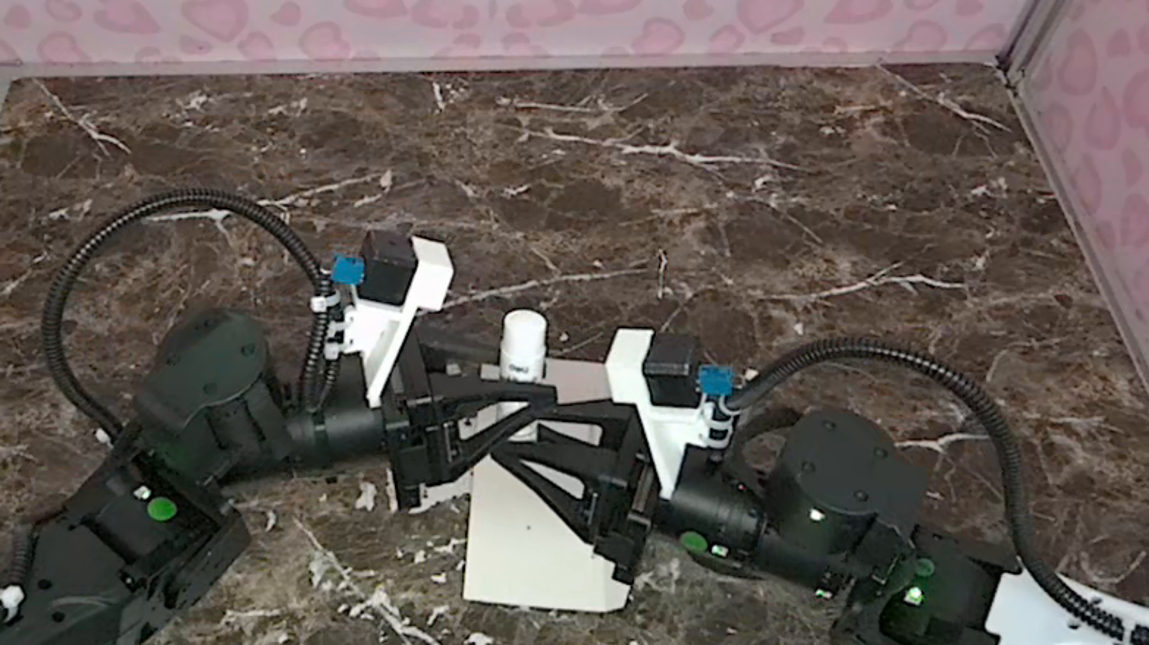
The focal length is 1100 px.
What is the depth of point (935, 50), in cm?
126.4
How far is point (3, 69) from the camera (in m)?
1.270
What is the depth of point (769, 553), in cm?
60.1
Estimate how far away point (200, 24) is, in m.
1.233
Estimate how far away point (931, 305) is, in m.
1.031
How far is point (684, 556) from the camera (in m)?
0.883
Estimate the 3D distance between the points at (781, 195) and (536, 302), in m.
0.287
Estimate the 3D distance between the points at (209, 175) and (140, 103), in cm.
13.6
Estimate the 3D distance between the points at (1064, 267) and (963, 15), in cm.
31.5
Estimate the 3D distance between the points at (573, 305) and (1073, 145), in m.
0.603
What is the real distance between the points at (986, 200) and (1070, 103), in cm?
19.1
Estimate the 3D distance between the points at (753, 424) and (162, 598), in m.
0.335
